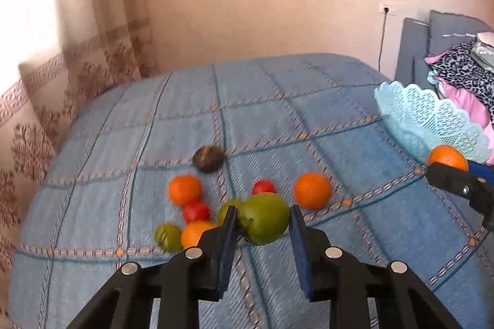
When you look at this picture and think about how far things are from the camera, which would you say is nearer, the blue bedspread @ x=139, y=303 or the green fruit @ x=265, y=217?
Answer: the blue bedspread
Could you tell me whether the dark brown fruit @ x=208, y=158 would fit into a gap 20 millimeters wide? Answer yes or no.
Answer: no
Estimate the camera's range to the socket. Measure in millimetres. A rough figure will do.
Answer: about 1064 millimeters
